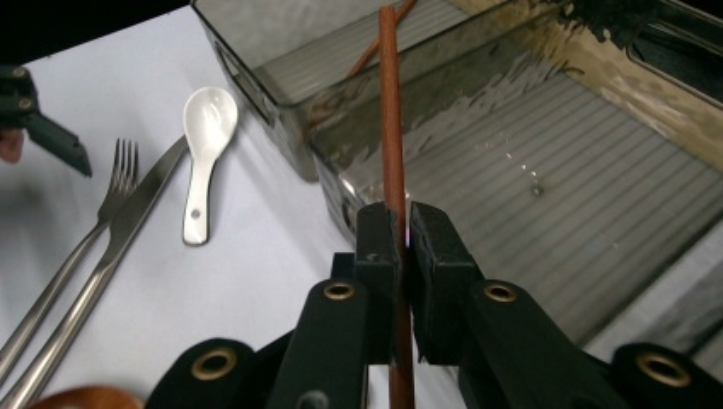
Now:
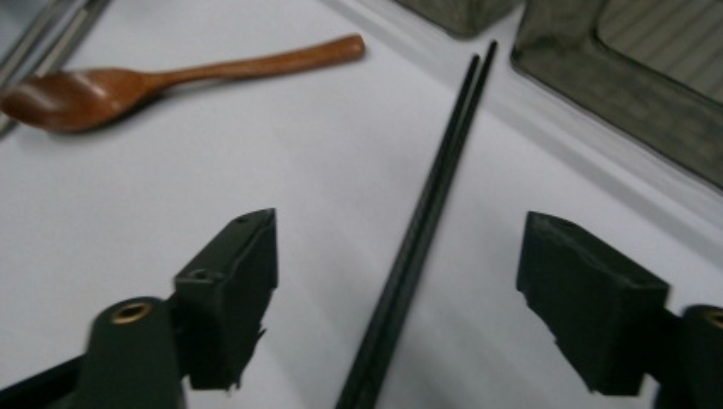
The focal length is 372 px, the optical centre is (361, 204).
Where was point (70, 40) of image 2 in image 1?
[82, 310]
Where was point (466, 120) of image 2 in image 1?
out of view
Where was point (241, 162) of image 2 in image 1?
out of view
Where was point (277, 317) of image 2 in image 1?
out of view
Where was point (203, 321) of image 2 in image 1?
on the gripper
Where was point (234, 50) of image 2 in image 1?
hidden
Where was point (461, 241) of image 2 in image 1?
out of view
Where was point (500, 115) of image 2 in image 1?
out of view
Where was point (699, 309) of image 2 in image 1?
on the gripper
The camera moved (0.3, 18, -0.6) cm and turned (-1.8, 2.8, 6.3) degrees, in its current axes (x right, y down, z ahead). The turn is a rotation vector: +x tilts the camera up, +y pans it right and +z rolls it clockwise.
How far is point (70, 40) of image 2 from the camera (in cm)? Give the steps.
Match in image 1: (82, 310)
Lens distortion: small
Corrected for the turn = (82, 310) rotated by (1.8, -2.8, -6.3) degrees = (69, 333)
Shift in y = 333 - 40 = 293 px
Pixels from centre = 333 - 204 = 129 px
Depth = (focal length * move down - pixels from centre * move ahead) / shift = (372 * 18 - 129 * (-0.6)) / 293 = (6696 - (-77.4)) / 293 = 6773.4 / 293 = 23.1 cm
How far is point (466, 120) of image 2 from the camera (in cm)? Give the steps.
Match in image 1: out of view, so can't triangulate
Depth ~ 17.3 cm
